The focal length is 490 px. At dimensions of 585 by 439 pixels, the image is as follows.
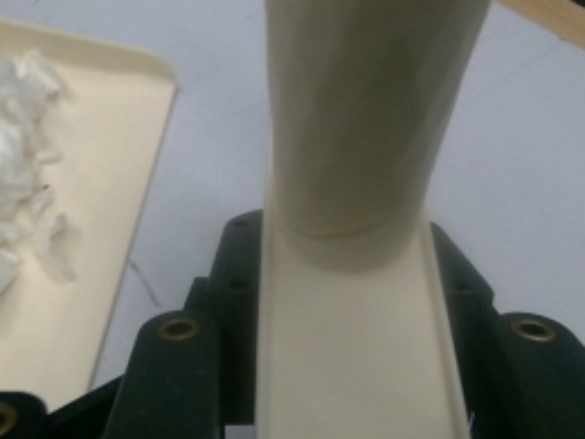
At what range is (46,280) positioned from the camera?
0.163 meters

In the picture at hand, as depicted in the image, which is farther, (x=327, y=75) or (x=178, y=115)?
(x=178, y=115)

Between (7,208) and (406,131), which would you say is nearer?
(406,131)

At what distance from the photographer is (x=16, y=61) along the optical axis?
0.226 meters

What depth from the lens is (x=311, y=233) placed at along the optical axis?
8.8 cm

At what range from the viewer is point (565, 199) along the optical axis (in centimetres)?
21.6

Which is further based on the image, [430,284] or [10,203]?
[10,203]

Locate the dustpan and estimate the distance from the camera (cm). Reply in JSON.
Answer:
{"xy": [129, 172], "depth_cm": 19.7}

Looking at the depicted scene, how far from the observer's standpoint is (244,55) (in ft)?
0.836

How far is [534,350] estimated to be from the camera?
0.067 metres

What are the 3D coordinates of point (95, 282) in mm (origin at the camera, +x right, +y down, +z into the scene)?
(-67, 21, 165)

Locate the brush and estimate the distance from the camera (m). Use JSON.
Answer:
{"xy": [365, 138], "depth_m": 0.070}

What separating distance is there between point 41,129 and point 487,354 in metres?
0.198

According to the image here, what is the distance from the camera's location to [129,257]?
172 millimetres

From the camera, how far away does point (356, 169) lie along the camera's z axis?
7.5 centimetres

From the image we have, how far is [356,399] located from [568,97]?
25.6cm

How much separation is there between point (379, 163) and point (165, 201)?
13.1 centimetres

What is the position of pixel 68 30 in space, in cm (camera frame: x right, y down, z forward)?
(-11.3, -9.6, 25.0)
